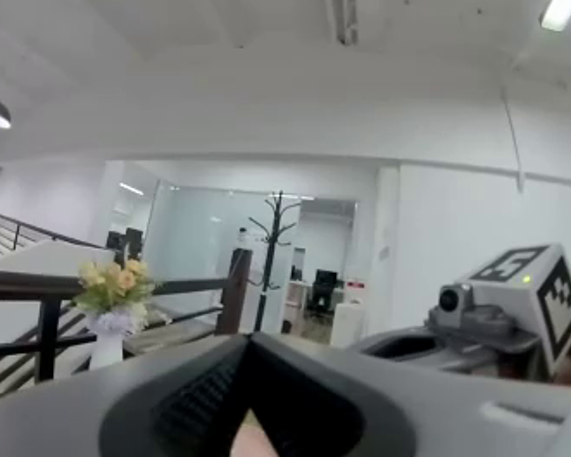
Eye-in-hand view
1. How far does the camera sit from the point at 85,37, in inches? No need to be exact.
87 inches
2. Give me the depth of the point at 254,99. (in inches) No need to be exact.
93 inches
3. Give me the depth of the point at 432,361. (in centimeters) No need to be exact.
14 centimeters
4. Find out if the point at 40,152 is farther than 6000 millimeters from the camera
Nope
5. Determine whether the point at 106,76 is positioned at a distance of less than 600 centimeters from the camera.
Yep
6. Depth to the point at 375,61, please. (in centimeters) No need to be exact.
221 centimeters
